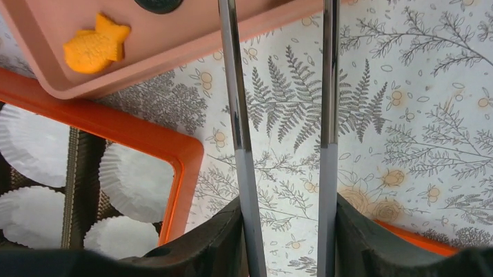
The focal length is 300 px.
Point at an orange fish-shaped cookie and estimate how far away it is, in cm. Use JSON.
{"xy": [92, 49], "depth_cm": 25.2}
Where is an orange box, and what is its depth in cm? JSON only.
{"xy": [94, 118], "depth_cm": 27.2}
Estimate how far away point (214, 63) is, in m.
0.283
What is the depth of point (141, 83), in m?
0.296
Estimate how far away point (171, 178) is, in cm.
32.1
